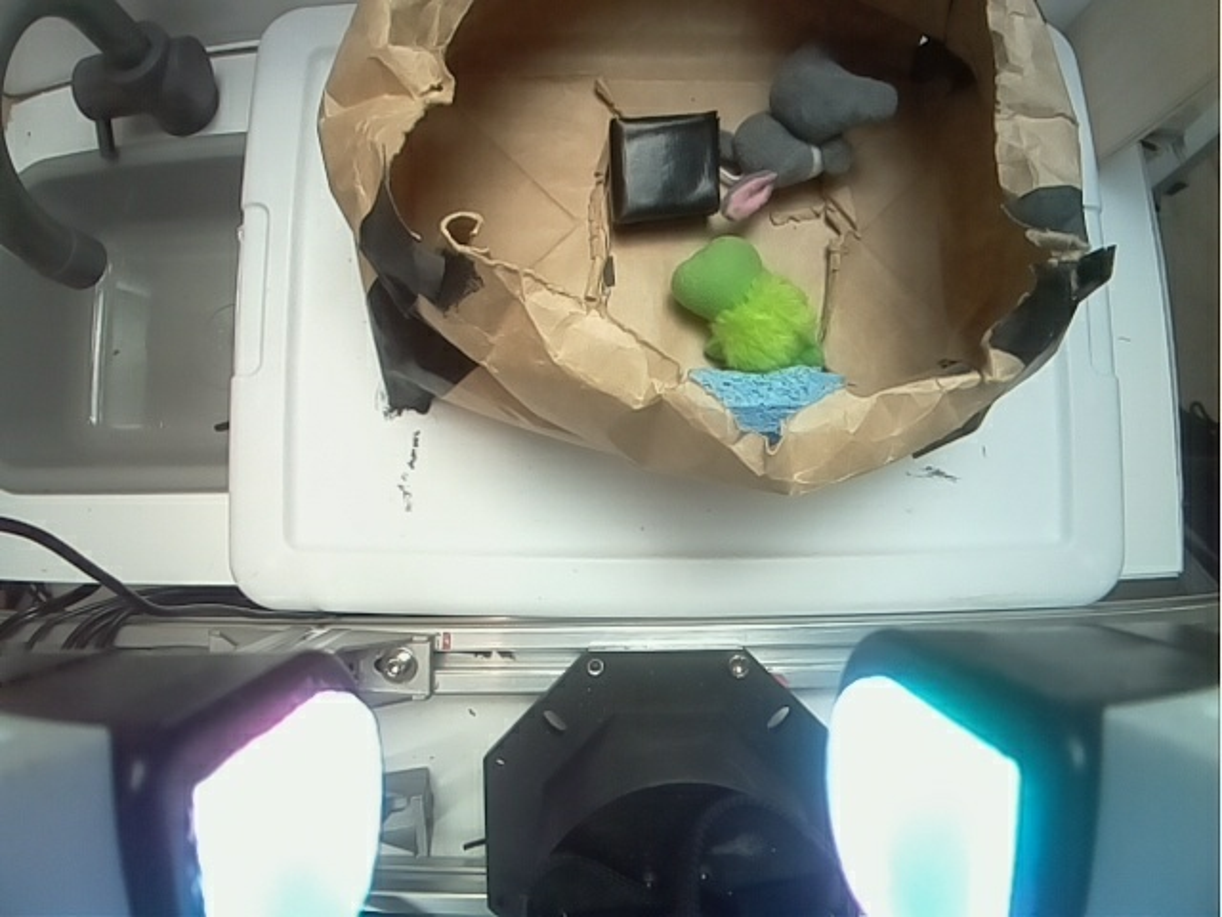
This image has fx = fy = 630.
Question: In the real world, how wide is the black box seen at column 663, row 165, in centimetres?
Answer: 5

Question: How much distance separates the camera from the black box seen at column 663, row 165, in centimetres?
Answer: 27

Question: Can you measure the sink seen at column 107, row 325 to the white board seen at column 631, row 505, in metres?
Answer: 0.30

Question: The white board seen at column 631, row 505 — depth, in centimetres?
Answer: 29

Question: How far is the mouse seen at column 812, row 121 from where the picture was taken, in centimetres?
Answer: 25

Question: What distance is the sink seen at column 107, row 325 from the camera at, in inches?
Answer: 13

